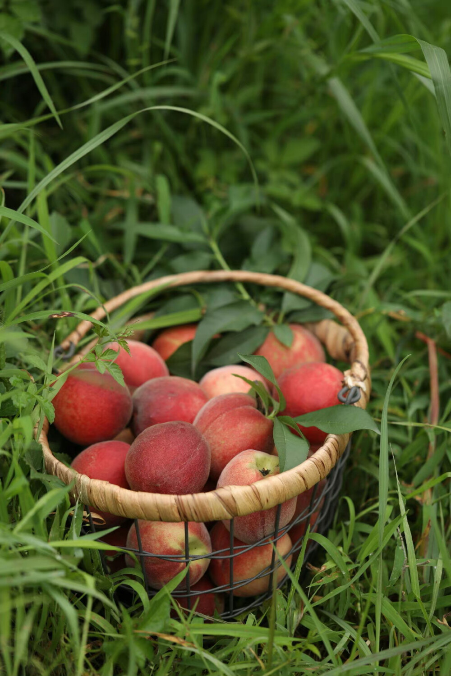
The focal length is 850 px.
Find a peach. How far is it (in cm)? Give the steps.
Location: (247, 476)
Edge pixels: (246, 451), (262, 539)
Size in the image = sqrt((262 - 246)^2 + (539 - 451)^2) = 89 px
Physical size: about 7.3 cm
Distance from the camera = focal length * physical size / size in the image = 850 * 7.3 / 89 = 69.7 cm
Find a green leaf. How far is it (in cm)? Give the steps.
Location: (384, 454)
Edge pixels: (379, 545), (399, 362)
Size in the image = sqrt((399 - 379)^2 + (545 - 362)^2) = 184 px
Physical size: about 14.6 cm
Distance from the camera = focal length * physical size / size in the image = 850 * 14.6 / 184 = 67.4 cm
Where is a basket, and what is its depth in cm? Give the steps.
Location: (231, 495)
Edge pixels: (139, 557), (347, 311)
Size in the image = sqrt((347 - 139)^2 + (557 - 311)^2) = 322 px
Physical size: about 26.0 cm
Distance from the camera = focal length * physical size / size in the image = 850 * 26.0 / 322 = 68.6 cm
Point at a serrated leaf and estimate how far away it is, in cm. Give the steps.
Location: (338, 420)
Edge pixels: (293, 417), (374, 421)
Size in the image = sqrt((374 - 293)^2 + (421 - 417)^2) = 81 px
Physical size: about 6.7 cm
Distance from the camera = focal length * physical size / size in the image = 850 * 6.7 / 81 = 70.3 cm
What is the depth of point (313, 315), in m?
0.912
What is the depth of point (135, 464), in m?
0.691
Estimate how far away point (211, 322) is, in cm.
88.5
